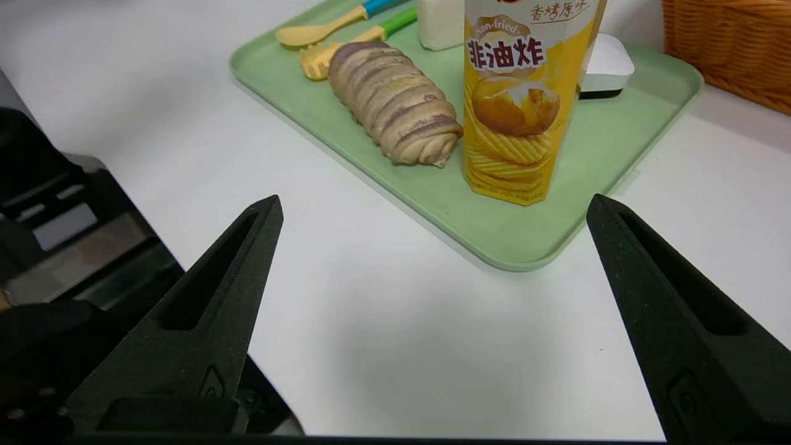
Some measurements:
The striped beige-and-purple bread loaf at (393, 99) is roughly 0.063 metres across.
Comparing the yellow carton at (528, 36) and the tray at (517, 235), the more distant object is the tray.
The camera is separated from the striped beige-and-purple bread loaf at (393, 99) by 0.302 metres.
